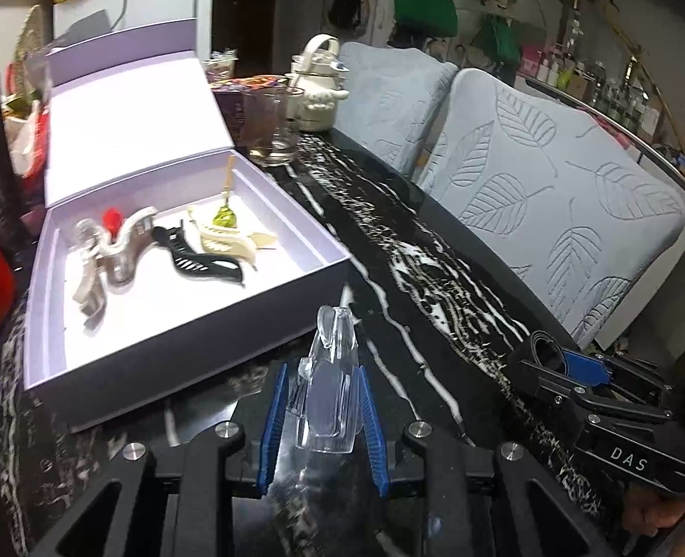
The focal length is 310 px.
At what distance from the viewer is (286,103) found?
0.360 metres

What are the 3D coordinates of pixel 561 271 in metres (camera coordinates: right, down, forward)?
(0.325, -0.013, 0.378)

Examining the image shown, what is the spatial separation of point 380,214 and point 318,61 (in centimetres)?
33.4

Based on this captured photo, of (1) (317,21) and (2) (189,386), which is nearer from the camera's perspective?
(2) (189,386)

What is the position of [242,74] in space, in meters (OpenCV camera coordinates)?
(-1.125, -2.442, 2.974)

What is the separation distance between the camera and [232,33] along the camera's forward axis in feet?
8.380

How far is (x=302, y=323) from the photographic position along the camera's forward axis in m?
0.213

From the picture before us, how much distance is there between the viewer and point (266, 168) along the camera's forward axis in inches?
16.30

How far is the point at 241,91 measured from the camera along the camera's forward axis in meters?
0.382

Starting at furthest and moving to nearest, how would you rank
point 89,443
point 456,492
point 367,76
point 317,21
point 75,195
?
1. point 317,21
2. point 367,76
3. point 75,195
4. point 89,443
5. point 456,492

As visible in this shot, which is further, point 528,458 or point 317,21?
point 317,21

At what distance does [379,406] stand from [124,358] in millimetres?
132

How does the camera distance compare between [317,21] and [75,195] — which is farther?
[317,21]

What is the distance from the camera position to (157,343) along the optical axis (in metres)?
0.141

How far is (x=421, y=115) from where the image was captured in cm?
62.8

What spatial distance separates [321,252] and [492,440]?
0.187 metres

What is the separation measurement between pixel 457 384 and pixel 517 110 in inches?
18.05

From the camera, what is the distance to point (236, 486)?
6.2 centimetres

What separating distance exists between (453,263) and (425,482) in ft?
0.911

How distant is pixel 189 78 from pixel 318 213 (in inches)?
10.35

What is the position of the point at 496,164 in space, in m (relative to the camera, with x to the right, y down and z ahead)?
(0.251, -0.185, 0.436)

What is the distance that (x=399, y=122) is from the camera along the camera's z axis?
0.682m

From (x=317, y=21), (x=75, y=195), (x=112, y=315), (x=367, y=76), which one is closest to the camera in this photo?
(x=112, y=315)
